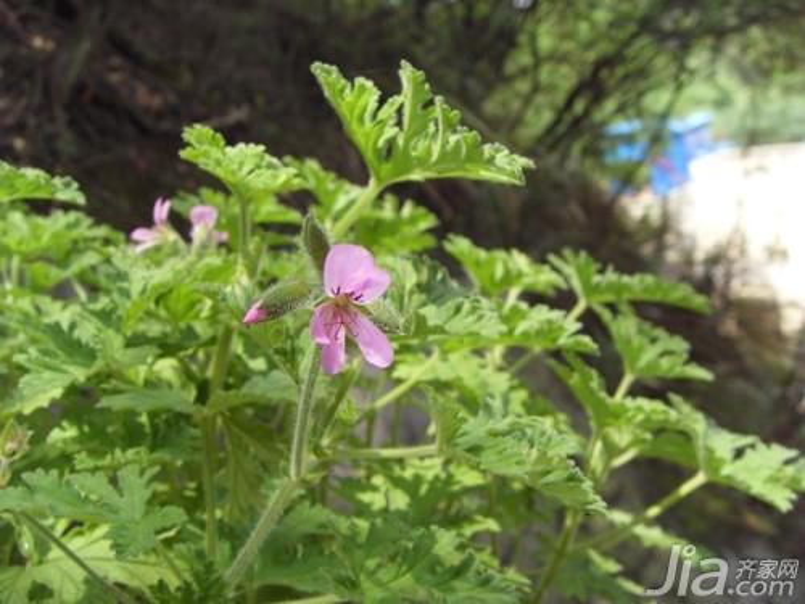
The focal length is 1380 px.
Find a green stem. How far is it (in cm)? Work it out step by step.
Pixel: (285, 485)
Edges: (231, 588), (321, 353)
Apparent span = sqrt((321 - 231)**2 + (588 - 353)**2) = 252 px
True span ~ 5.9 cm
Distance = focal length * true span / apparent span = 1380 * 5.9 / 252 = 32.3 cm
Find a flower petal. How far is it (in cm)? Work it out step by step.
Pixel: (355, 274)
Edges: (327, 258), (383, 292)
Apparent span = sqrt((383 - 327)**2 + (292 - 258)**2) = 66 px
True span ~ 1.4 cm
Distance = focal length * true span / apparent span = 1380 * 1.4 / 66 = 29.3 cm
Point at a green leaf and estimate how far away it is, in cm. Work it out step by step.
Pixel: (414, 132)
Edges: (313, 71), (522, 182)
Apparent span = sqrt((522 - 313)**2 + (182 - 71)**2) = 237 px
True span ~ 6.2 cm
Distance = focal length * true span / apparent span = 1380 * 6.2 / 237 = 36.1 cm
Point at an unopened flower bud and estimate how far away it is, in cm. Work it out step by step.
Pixel: (279, 300)
Edges: (243, 321), (309, 284)
Apparent span = sqrt((309 - 243)**2 + (321 - 284)**2) = 76 px
True span ~ 1.7 cm
Distance = focal length * true span / apparent span = 1380 * 1.7 / 76 = 30.9 cm
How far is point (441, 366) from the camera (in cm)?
42.3
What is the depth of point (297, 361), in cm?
32.6
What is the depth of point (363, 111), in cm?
36.7
